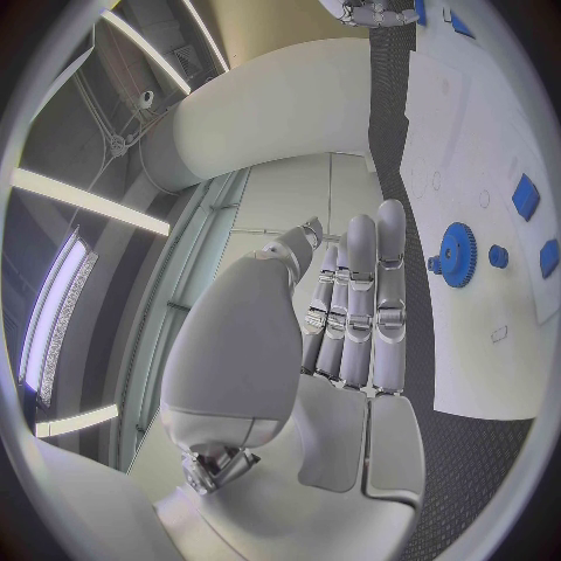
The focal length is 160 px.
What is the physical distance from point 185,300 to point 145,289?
0.41 metres

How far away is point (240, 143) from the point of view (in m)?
1.05

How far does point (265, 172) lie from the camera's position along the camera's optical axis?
153.6 cm

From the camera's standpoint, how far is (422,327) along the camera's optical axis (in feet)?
0.70

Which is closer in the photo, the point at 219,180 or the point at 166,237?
the point at 166,237

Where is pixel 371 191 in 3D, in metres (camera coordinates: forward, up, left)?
(1.143, 0.619, -0.742)

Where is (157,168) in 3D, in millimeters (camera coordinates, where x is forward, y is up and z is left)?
(1247, 994, 1372)

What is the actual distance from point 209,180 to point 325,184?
1.34m

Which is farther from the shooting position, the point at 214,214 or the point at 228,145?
the point at 214,214

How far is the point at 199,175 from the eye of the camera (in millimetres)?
1337

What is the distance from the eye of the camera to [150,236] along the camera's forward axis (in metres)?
1.29

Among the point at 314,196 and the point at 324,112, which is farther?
the point at 314,196

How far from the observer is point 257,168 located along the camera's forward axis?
1596 mm

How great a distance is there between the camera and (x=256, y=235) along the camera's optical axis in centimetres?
129.6

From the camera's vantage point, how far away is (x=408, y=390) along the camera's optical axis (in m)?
0.23

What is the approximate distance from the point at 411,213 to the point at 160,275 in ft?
5.79

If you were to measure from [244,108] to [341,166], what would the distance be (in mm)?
944
